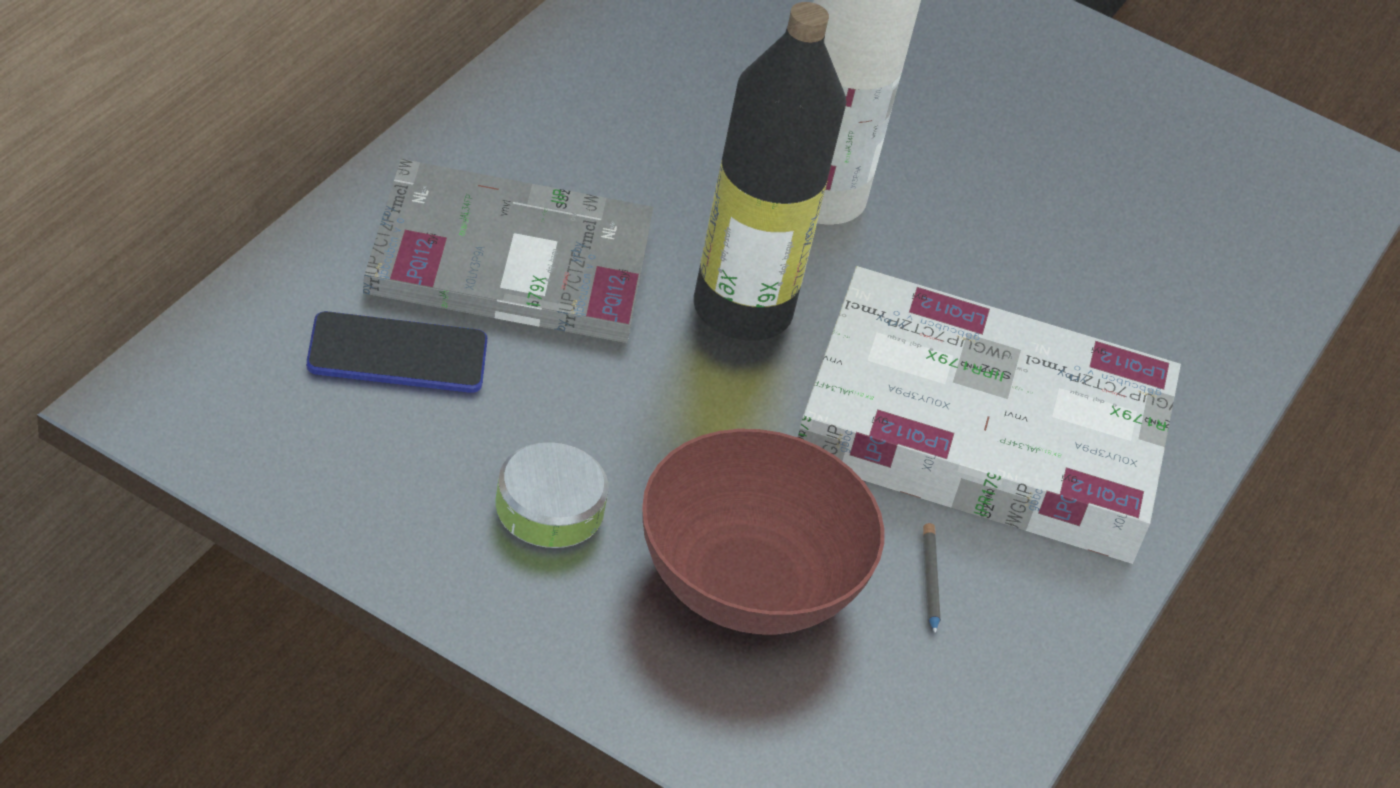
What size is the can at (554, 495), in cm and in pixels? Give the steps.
Actual size: about 8.3 cm
Opposite edges: (498, 485), (605, 505)
Size in the image = sqrt((605 - 498)^2 + (505 - 485)^2) = 109 px
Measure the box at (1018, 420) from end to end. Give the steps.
Actual size: about 28.4 cm
Opposite edges: (823, 360), (1160, 465)
Size in the image = sqrt((1160 - 823)^2 + (465 - 360)^2) = 353 px
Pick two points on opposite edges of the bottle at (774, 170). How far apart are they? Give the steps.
Actual size: about 8.6 cm
Opposite edges: (722, 157), (826, 183)
Size in the image = sqrt((826 - 722)^2 + (183 - 157)^2) = 107 px
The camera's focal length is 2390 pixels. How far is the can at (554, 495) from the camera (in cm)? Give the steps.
Depth = focal length * actual size / size in the image = 2390 * 8.3 / 109 = 182.0 cm
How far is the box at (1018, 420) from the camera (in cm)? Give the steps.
Depth = focal length * actual size / size in the image = 2390 * 28.4 / 353 = 192.3 cm
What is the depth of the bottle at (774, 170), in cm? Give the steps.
Depth = focal length * actual size / size in the image = 2390 * 8.6 / 107 = 192.1 cm
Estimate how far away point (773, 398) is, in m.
1.983
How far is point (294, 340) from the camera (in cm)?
194.6
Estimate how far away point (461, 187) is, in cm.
207.6
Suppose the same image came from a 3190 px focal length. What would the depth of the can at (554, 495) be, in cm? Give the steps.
Depth = focal length * actual size / size in the image = 3190 * 8.3 / 109 = 242.9 cm
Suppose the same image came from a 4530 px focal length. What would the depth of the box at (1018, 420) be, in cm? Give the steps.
Depth = focal length * actual size / size in the image = 4530 * 28.4 / 353 = 364.5 cm
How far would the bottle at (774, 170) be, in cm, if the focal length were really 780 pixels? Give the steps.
Depth = focal length * actual size / size in the image = 780 * 8.6 / 107 = 62.7 cm
